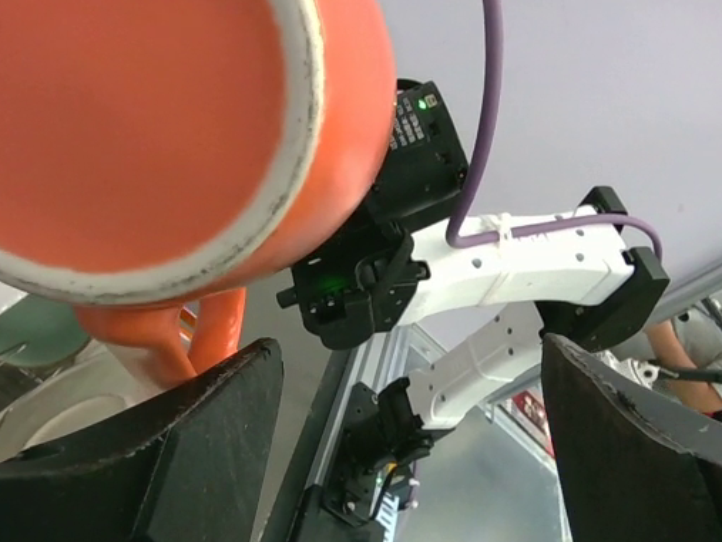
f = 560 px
Q: Does the point at <597, 77> or the point at <325, 320> sit farther from the camera?
(A) the point at <325, 320>
(B) the point at <597, 77>
A: (B)
Q: Camera distance of the point at <90, 474>?
(A) 4.3 cm
(B) 6.5 cm
A: (B)
Q: Which one's nearer, the point at <361, 219> or the point at <336, 3>?
(A) the point at <361, 219>
(B) the point at <336, 3>
A: (B)
Q: Work out whether the point at <197, 157> or the point at <378, 222> is the more distant one.
(A) the point at <378, 222>
(B) the point at <197, 157>
A: (A)
Q: How far is it from the point at <90, 474> over to the point at <597, 77>?
(A) 76.8 cm
(B) 18.7 cm
(C) 9.2 cm
(D) 37.9 cm
A: (A)
Q: I'm wondering how far the point at <197, 157> is from the point at <378, 222>.
(A) 21.0 cm
(B) 30.6 cm
A: (A)
Q: How distant is the point at <336, 3> from the point at <361, 219>?
(A) 22.7 cm
(B) 11.0 cm
A: (A)
